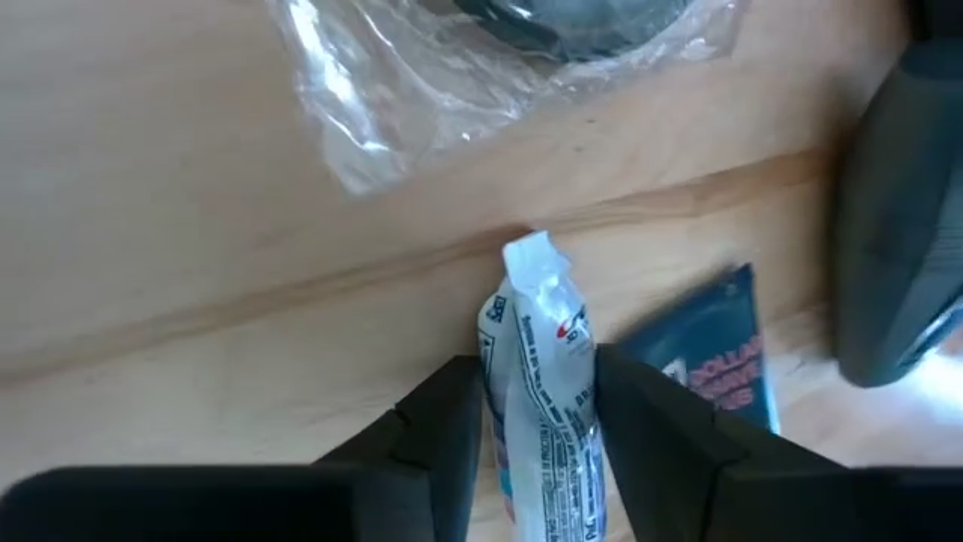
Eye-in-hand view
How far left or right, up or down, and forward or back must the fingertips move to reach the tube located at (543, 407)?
Right by 2 mm, then down by 3 mm, then back by 13 mm
